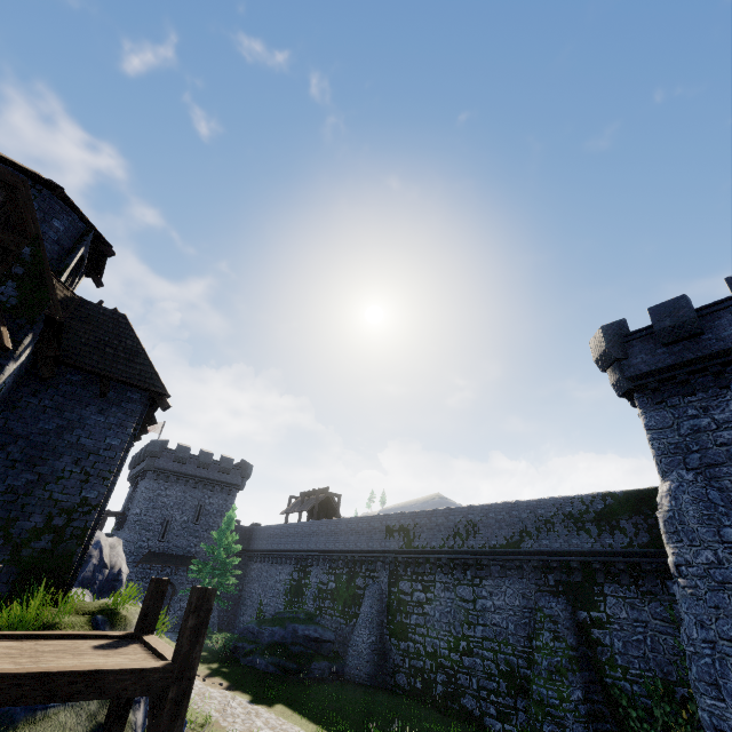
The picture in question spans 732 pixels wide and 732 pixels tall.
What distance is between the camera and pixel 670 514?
13.1 m

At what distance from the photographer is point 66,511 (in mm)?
9578

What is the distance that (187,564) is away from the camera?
37594mm

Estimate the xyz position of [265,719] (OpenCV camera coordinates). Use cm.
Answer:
(-427, 1509, 1560)

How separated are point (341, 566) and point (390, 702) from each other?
11.3 m

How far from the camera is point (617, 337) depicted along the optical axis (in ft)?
55.0

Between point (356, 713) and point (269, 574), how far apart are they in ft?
78.8

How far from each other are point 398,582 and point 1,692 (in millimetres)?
24941

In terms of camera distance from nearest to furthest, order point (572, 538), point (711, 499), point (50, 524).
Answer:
point (50, 524) < point (711, 499) < point (572, 538)

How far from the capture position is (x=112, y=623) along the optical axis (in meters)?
8.61

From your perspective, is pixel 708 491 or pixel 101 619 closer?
pixel 101 619

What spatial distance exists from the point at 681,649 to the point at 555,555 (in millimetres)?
5206

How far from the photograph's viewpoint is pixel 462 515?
23188 mm

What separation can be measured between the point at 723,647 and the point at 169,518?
139 feet

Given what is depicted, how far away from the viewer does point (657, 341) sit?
15.6m

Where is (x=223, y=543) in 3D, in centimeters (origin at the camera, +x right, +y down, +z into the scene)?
(-1277, 1594, 3281)

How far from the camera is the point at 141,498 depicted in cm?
3756

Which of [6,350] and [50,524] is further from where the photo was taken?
[50,524]

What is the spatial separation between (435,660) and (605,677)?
9487mm

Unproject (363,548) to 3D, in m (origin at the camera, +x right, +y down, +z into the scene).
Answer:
(-0.23, 14.45, 28.98)

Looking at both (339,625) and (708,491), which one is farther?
(339,625)

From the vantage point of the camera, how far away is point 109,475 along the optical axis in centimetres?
1041

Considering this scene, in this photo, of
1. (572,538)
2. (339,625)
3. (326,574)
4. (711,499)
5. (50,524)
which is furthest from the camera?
(326,574)
